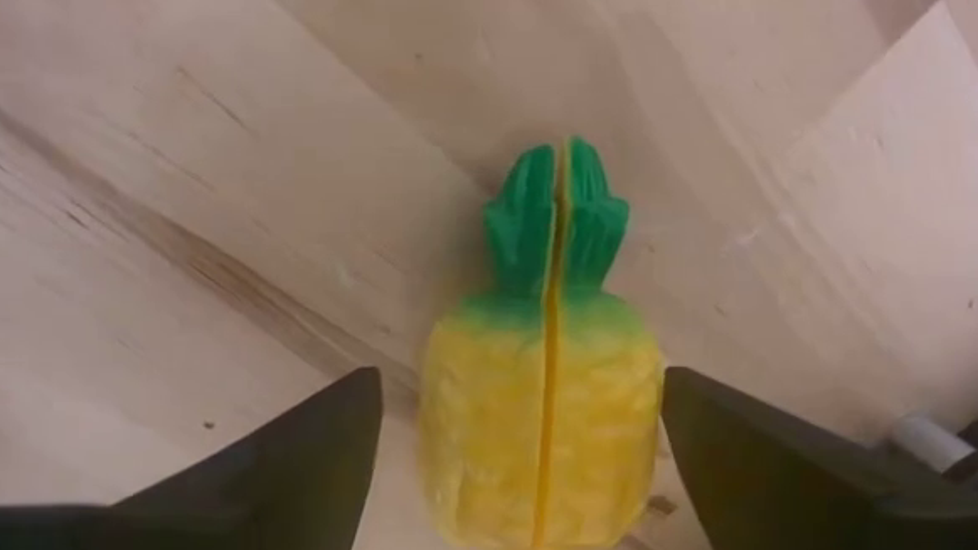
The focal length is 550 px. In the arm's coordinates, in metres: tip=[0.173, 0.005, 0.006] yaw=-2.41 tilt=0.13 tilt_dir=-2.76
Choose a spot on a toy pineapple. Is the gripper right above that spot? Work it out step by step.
Toy pineapple: pixel (542, 406)
Spot straight below the gripper: (531, 382)
Offset right in the image ≈ -0.001 m
Offset up in the image ≈ 0.003 m
Image right, in the arm's axes = (cos(yaw), sin(yaw)) = (cos(-2.41), sin(-2.41)) = (-0.744, -0.668)
Image up, in the arm's axes = (-sin(yaw), cos(yaw)) = (0.668, -0.744)
Move = offset right * image right + offset up * image up = -0.001 * (-0.744, -0.668) + 0.003 * (0.668, -0.744) = (0.003, -0.002) m
New position = tip + move = (0.173, 0.005) + (0.003, -0.002) = (0.176, 0.003) m
Length of the move = sqrt(0.003^2 + (-0.002)^2) = 0.004 m
Lined up (within 0.02 m)? 0.004 < 0.02, so yes
